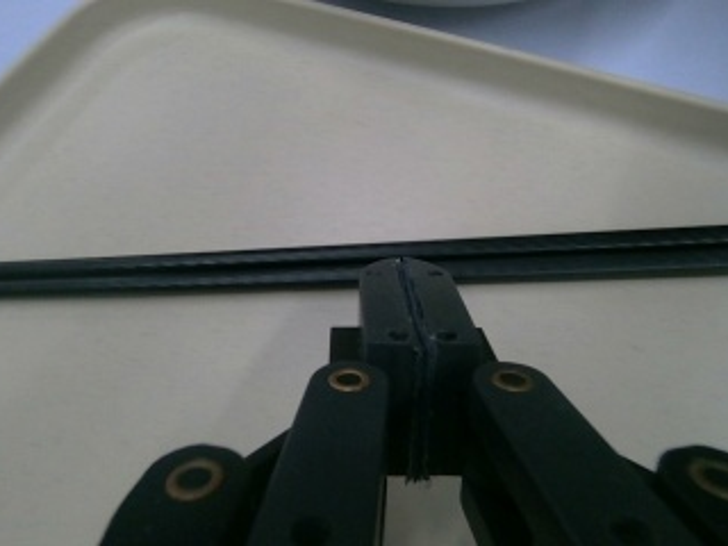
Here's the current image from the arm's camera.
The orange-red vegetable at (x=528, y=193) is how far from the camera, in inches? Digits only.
not in this picture
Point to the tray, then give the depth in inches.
(x=94, y=137), 5.5 inches
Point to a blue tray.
not in the image
